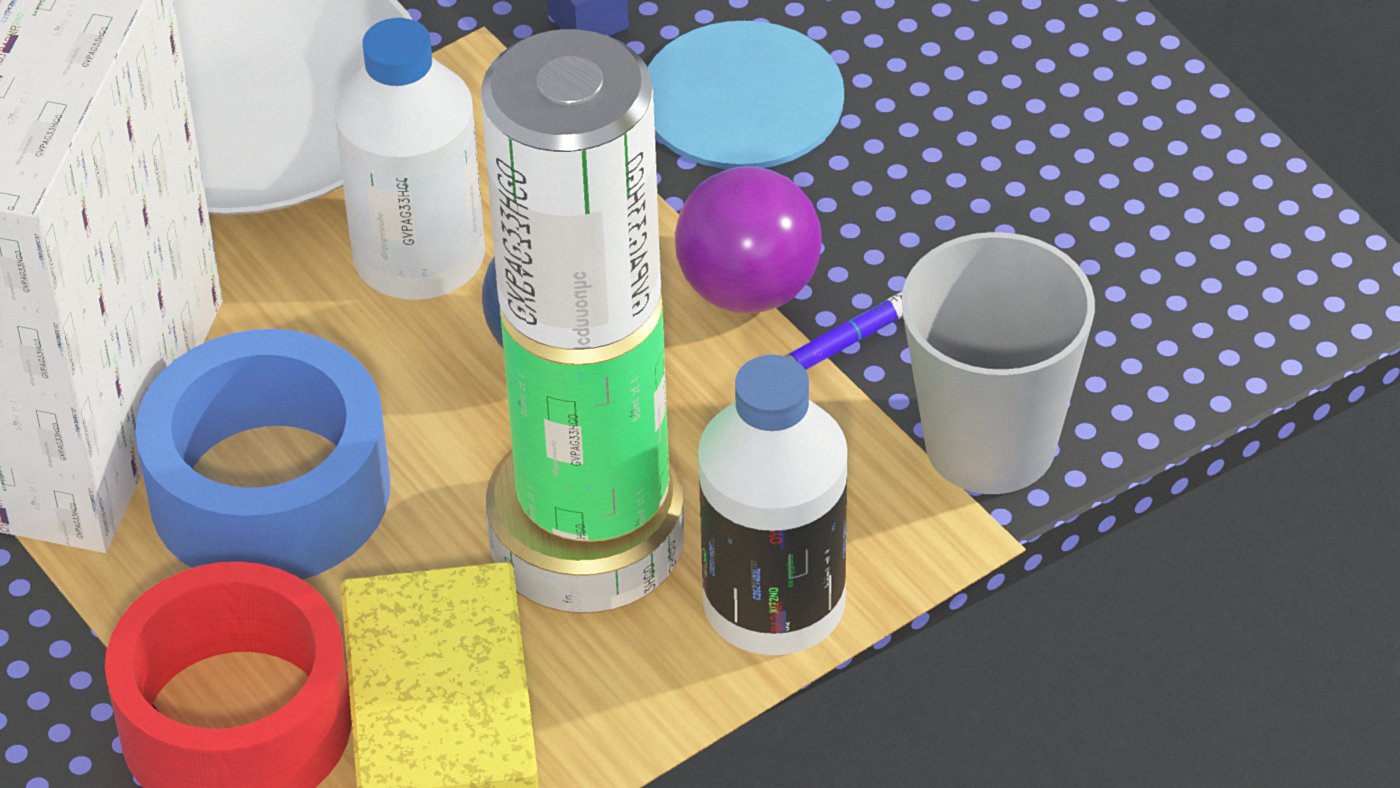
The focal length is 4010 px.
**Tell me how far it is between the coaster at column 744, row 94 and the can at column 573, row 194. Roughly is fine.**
around 0.4 meters

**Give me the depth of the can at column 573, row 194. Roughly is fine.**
around 1.5 meters

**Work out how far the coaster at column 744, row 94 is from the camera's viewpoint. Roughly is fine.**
around 1.9 meters

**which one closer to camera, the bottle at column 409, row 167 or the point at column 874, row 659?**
the bottle at column 409, row 167

